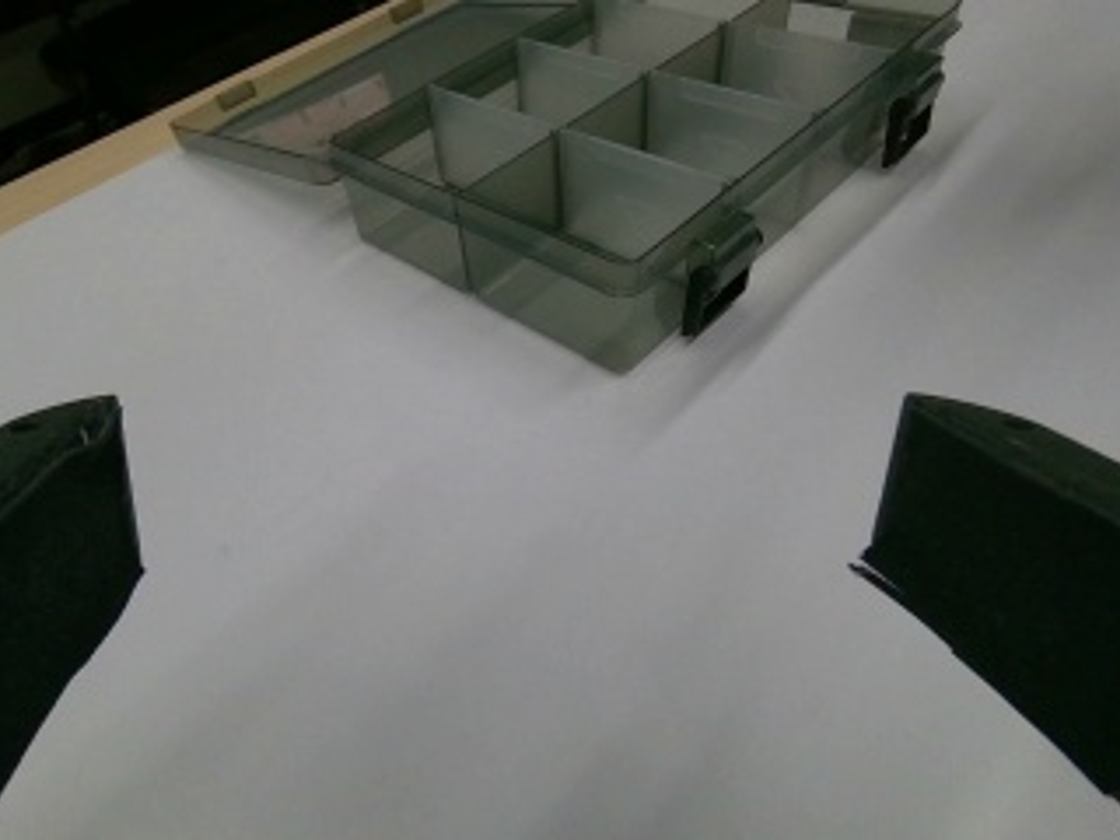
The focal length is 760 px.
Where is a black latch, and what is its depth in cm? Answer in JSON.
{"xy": [726, 253], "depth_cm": 21.1}
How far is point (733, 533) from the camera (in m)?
0.184
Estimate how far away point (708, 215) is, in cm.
20.5
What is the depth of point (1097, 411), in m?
0.194
